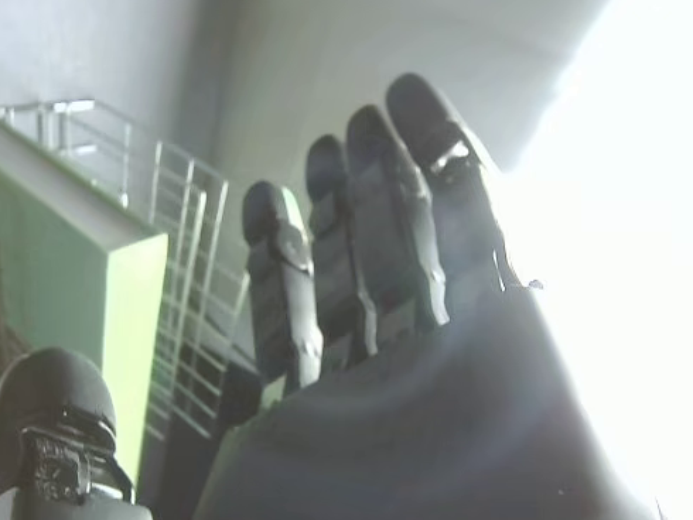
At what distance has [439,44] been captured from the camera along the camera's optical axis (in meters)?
0.35

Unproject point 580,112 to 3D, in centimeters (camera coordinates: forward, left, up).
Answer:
(34.8, -17.3, 10.9)

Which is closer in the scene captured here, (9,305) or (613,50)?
(9,305)

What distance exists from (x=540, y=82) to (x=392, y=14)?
122 millimetres

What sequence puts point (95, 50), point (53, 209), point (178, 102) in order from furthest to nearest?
point (178, 102)
point (95, 50)
point (53, 209)

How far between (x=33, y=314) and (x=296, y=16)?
0.29 metres

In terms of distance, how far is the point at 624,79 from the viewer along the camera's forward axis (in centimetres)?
33.2

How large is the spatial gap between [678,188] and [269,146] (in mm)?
332

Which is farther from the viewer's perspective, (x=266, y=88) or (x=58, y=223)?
(x=266, y=88)

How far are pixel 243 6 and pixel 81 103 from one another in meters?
0.16

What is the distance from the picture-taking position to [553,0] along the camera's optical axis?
1.068ft

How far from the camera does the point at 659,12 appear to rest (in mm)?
312

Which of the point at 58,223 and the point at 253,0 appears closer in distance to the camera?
the point at 58,223

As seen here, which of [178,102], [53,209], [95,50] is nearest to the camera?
[53,209]

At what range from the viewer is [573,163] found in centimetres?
36.5

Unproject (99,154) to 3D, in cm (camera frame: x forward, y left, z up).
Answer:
(31.4, 16.9, 7.2)

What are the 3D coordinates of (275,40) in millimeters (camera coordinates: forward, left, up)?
(385, 59, 181)

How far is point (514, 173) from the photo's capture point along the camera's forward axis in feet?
1.24

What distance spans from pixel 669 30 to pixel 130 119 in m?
0.36

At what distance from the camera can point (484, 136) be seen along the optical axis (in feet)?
1.22

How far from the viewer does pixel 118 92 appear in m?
0.31

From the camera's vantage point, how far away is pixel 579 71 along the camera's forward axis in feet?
1.11

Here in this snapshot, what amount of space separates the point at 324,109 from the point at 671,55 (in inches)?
9.91
